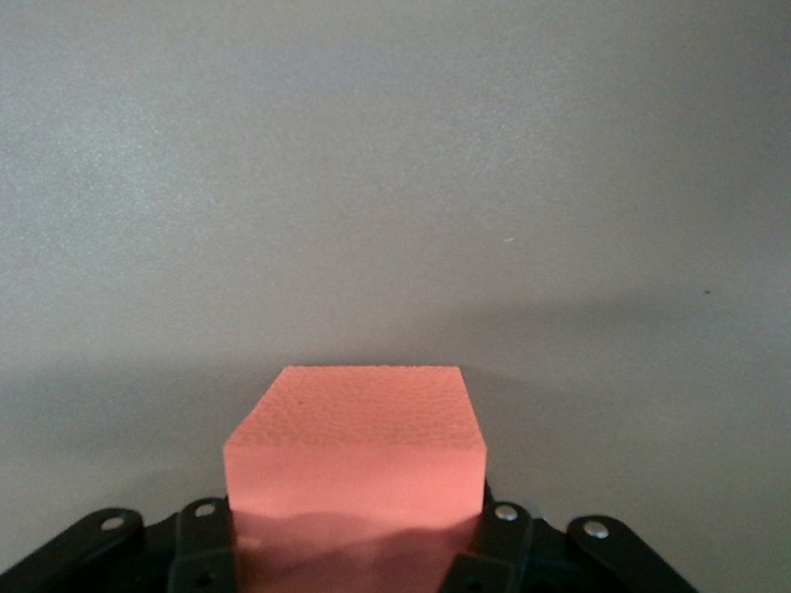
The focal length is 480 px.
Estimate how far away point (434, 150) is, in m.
0.158
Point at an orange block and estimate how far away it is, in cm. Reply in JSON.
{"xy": [355, 466], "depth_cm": 11.3}
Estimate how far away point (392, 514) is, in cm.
11.6
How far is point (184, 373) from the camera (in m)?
0.162
